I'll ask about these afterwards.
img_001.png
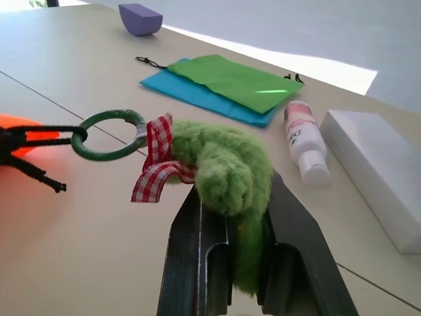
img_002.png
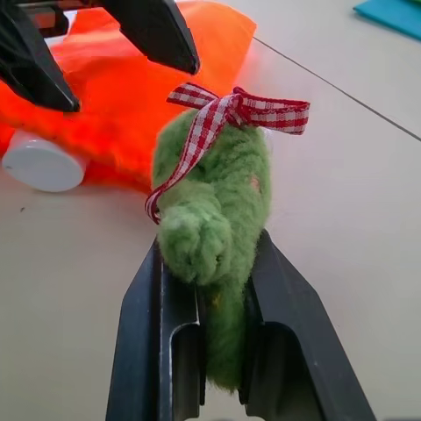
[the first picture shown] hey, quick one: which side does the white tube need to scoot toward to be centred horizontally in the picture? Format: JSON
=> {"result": "left"}
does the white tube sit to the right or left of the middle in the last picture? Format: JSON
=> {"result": "left"}
